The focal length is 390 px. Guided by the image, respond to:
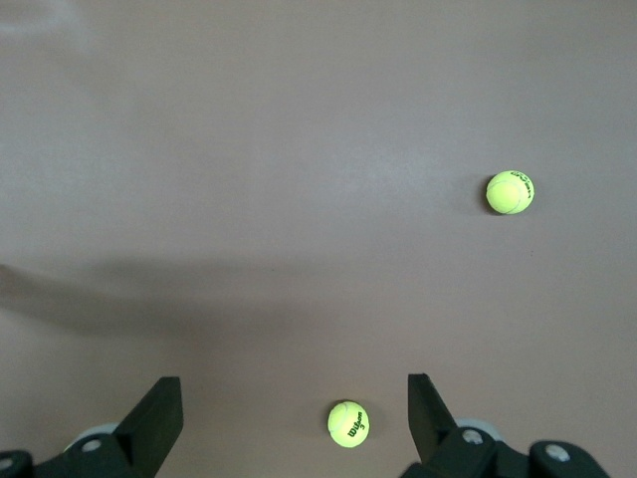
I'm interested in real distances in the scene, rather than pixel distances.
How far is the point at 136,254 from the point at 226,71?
34.1 centimetres

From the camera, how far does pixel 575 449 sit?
0.10m

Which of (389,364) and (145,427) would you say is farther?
(389,364)

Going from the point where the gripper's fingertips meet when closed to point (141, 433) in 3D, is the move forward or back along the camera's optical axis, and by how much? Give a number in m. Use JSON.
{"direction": "back", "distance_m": 0.048}

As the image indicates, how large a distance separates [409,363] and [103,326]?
0.54m

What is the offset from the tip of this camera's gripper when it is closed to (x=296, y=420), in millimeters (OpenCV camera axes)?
(-32, 256, 508)

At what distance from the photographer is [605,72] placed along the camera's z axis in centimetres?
60.2

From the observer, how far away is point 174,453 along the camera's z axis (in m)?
0.69

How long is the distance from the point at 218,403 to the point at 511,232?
1.898ft

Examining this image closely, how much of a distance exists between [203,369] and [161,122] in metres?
0.42

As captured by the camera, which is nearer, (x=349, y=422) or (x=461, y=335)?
(x=349, y=422)

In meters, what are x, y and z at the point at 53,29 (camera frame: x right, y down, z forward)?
(-0.437, -0.345, 0.625)

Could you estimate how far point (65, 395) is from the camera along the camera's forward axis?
68.2 centimetres

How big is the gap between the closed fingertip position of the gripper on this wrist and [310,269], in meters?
0.48

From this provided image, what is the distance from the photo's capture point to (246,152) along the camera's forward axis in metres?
0.63

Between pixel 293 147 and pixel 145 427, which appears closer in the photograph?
pixel 145 427

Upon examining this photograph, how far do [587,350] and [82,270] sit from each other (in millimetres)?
873

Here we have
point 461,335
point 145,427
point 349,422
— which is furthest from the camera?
point 461,335

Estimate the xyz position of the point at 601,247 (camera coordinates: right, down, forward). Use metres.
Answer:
(0.462, 0.011, 0.627)

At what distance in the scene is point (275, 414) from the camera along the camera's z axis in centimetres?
67.2

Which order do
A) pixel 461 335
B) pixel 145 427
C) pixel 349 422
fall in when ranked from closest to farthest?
pixel 145 427
pixel 349 422
pixel 461 335

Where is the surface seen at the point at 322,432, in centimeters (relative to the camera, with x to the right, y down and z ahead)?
(0.4, 33.7, 67.3)

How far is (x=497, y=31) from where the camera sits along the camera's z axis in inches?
23.72

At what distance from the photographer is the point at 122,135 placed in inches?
25.07

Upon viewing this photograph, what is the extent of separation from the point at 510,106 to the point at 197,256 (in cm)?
56.7

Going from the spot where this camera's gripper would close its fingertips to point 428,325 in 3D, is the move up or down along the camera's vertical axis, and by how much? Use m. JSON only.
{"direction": "down", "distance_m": 0.083}

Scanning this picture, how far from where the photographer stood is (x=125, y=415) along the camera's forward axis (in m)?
0.68
